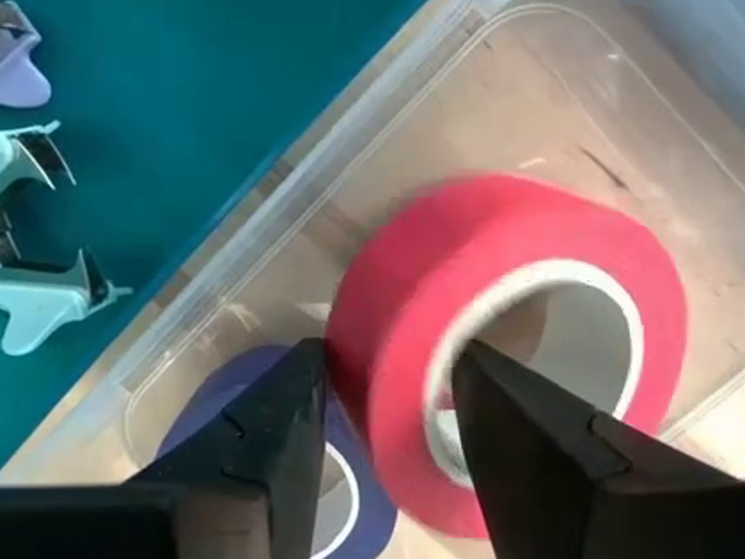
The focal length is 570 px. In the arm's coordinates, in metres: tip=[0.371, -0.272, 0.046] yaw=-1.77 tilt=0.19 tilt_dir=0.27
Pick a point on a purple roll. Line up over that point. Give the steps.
Purple roll: at (339, 501)
Where the gripper would land: (398, 357)
Error right in the image ~ -0.013 m
Error up in the image ~ -0.047 m
Image right, in the arm's axes = (cos(yaw), sin(yaw)) = (cos(-1.77), sin(-1.77)) = (-0.198, -0.980)
Image up, in the arm's axes = (-sin(yaw), cos(yaw)) = (0.980, -0.198)
Move = error right * image right + error up * image up = -0.013 * (-0.198, -0.980) + (-0.047) * (0.980, -0.198) = (-0.043, 0.022) m
Goal = tip + move = (0.371, -0.272) + (-0.043, 0.022) = (0.328, -0.250) m
Distance to move = sqrt((-0.043)**2 + 0.022**2) = 0.048 m
Already lined up (within 0.02 m)? 0.048 >= 0.02, so no
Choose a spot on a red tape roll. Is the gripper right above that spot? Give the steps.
Red tape roll: at (527, 279)
Where the gripper would land: (398, 357)
Error right in the image ~ 0.022 m
Error up in the image ~ 0.018 m
Image right, in the arm's axes = (cos(yaw), sin(yaw)) = (cos(-1.77), sin(-1.77)) = (-0.198, -0.980)
Image up, in the arm's axes = (-sin(yaw), cos(yaw)) = (0.980, -0.198)
Move = error right * image right + error up * image up = 0.022 * (-0.198, -0.980) + 0.018 * (0.980, -0.198) = (0.013, -0.025) m
Goal = tip + move = (0.371, -0.272) + (0.013, -0.025) = (0.384, -0.297) m
Distance to move = sqrt(0.013**2 + (-0.025)**2) = 0.028 m
Lined up (within 0.02 m)? 0.028 >= 0.02, so no
